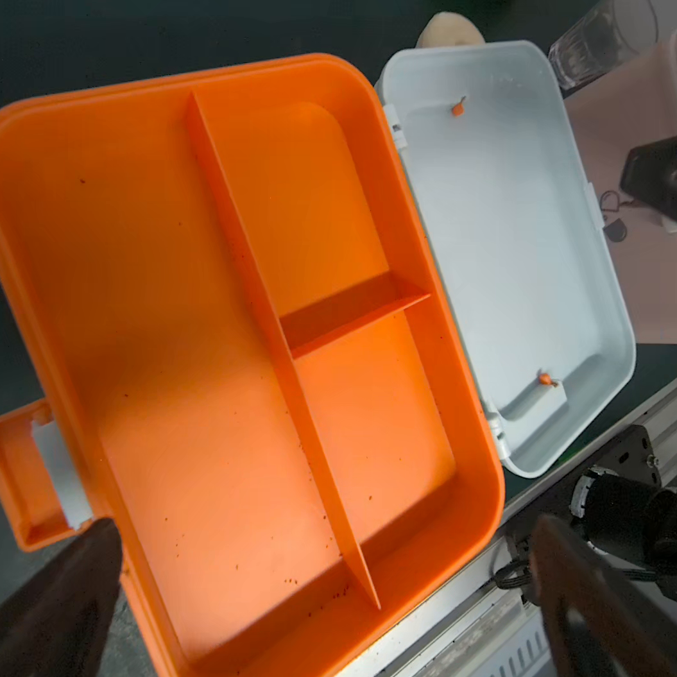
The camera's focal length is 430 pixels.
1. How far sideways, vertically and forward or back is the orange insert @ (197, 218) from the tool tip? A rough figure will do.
left by 2 inches, up by 2 inches and forward by 4 inches
